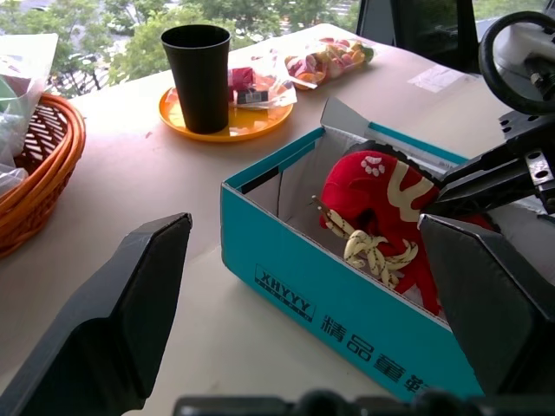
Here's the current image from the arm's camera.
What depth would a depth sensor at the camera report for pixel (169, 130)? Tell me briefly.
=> 488 millimetres, roughly.
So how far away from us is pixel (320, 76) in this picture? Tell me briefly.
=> It's 553 millimetres away.
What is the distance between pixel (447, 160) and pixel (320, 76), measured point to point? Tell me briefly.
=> Roughly 313 millimetres in a straight line.
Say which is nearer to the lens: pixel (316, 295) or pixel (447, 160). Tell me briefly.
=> Closer: pixel (316, 295)
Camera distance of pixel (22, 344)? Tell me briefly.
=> Roughly 265 millimetres from the viewpoint.
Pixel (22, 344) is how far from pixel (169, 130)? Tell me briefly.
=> ~317 millimetres
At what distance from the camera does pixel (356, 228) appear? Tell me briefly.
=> It's 266 millimetres away.
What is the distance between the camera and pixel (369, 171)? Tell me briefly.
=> The camera is 259 millimetres from pixel (369, 171).
